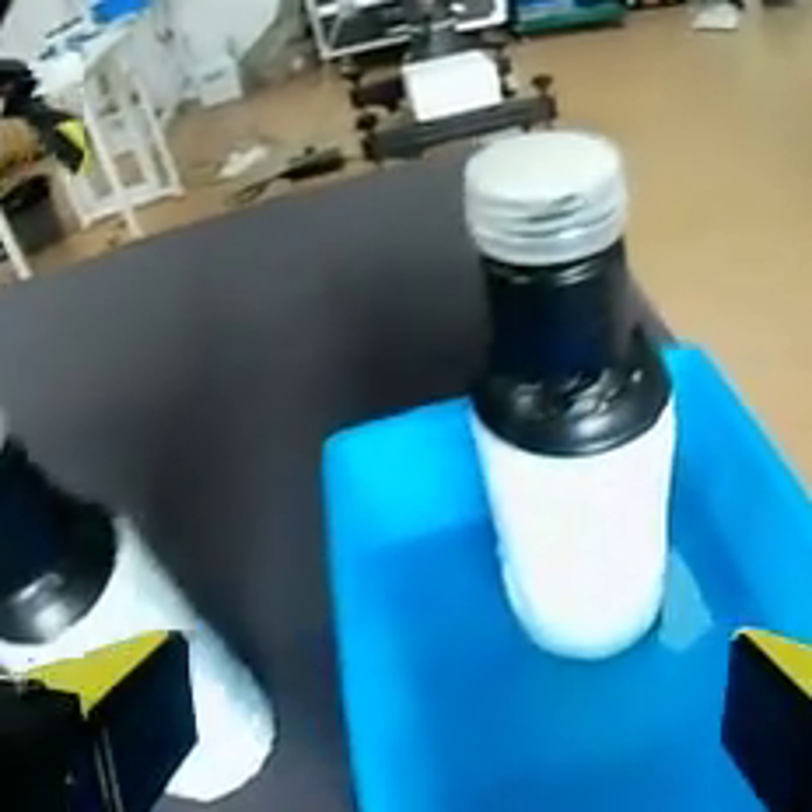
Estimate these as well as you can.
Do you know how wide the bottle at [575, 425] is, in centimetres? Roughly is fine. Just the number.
6

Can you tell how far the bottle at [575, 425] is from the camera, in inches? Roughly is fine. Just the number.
8

